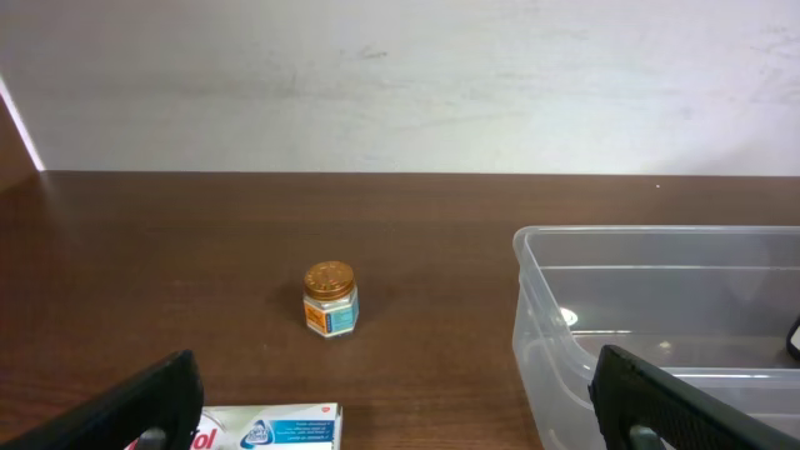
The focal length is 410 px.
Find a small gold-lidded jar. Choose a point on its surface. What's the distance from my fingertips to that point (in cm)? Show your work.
Where the fingertips would meet: at (398, 369), depth ≈ 9.5 cm
Small gold-lidded jar: at (331, 291), depth ≈ 31.8 cm
Ahead = object depth − fingertip depth = 31.8 − 9.5 = 22.3 cm
Right of the fingertips ≈ -5.4 cm
Down from the fingertips ≈ 1.8 cm
Distance = √(ahead² + right² + down²) = √(22.3² + (-5.4)² + 1.8²) = 23.0 cm
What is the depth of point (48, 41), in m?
0.54
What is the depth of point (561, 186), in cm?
60.3
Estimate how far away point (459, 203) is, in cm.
55.0
